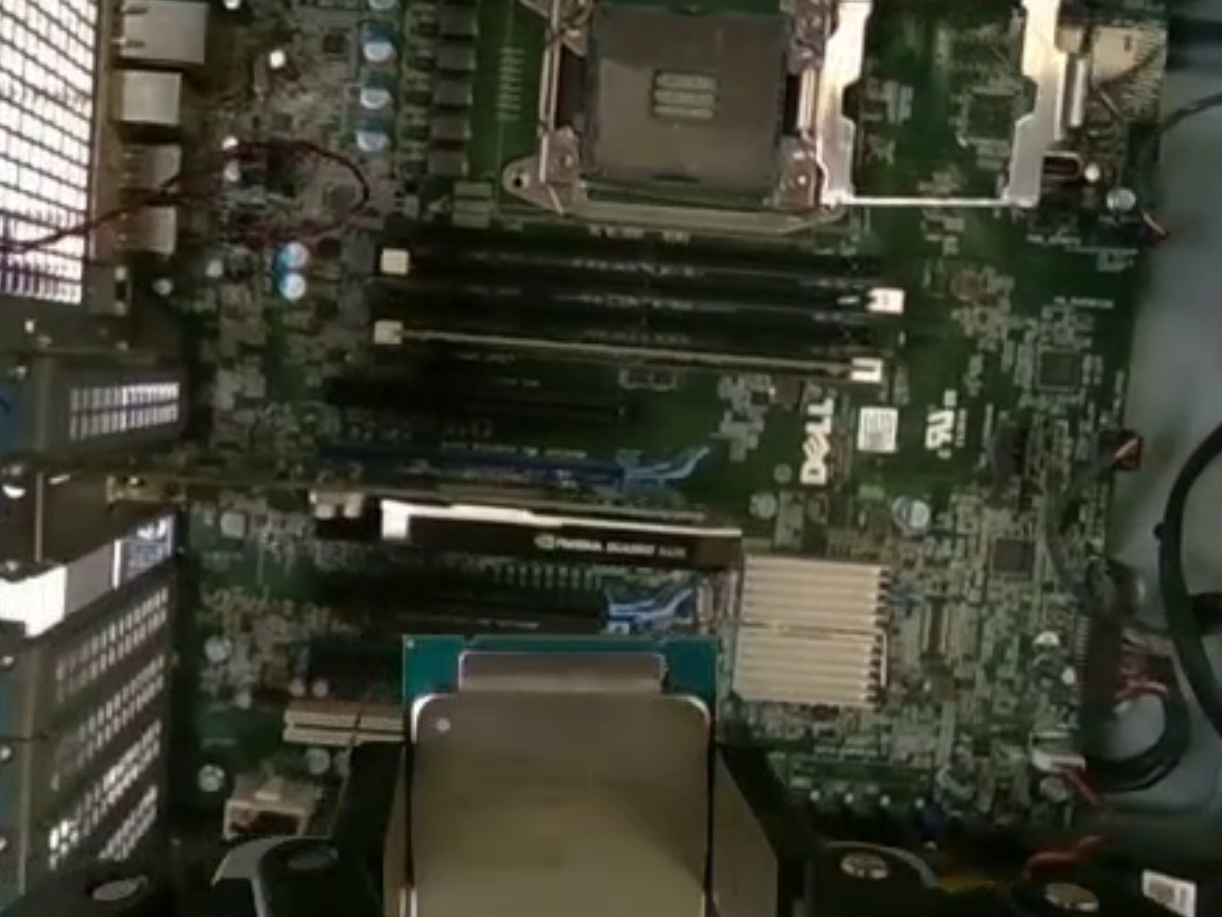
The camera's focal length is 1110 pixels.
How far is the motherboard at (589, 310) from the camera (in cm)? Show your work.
Real size ≈ 29.9 cm
Endpoints: (140, 293), (1126, 332)
Size in pixels = sqrt((1126 - 140)^2 + (332 - 293)^2) = 987 px
Depth = focal length * real size / size in pixels = 1110 * 29.9 / 987 = 33.6 cm
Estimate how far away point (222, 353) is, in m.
0.339
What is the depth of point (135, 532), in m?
0.300
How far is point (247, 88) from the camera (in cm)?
33.1
